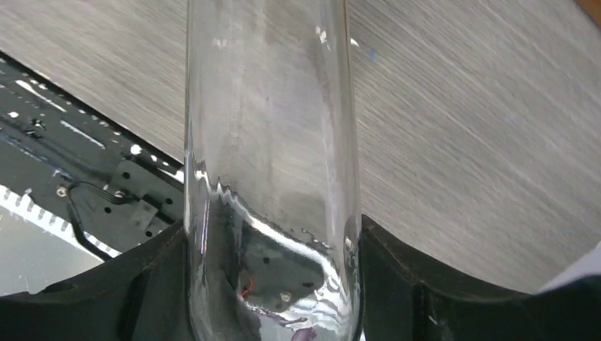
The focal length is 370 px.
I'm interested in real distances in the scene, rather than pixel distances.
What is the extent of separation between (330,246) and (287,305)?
20 millimetres

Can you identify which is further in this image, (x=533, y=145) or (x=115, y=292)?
(x=533, y=145)

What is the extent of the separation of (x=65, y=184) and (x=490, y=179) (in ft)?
1.159

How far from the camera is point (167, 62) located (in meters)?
0.266

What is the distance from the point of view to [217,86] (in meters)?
0.110

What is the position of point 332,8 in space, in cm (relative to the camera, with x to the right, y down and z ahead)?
(1.1, -5.4, 12.3)

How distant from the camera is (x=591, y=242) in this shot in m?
0.317

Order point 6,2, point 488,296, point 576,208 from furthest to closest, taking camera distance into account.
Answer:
point 576,208, point 6,2, point 488,296

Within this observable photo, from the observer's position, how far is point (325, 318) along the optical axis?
0.102m

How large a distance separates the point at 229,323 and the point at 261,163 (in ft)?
0.153

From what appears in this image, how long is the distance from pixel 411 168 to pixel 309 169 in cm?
20.3

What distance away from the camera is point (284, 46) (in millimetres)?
114

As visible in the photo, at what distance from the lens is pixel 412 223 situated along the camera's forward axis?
1.028ft

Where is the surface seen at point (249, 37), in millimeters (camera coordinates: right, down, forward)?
(-16, -41, 112)

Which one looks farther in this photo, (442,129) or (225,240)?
(442,129)

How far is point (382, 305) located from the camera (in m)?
0.104

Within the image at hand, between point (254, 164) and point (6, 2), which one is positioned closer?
point (254, 164)

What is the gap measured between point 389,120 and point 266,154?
189 mm

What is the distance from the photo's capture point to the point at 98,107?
28.0 centimetres

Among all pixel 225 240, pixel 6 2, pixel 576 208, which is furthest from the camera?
pixel 576 208

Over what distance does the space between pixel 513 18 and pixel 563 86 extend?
6.3 centimetres

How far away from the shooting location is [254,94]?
110mm

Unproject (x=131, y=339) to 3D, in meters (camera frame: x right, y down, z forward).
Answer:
(-0.036, 0.036, 0.076)
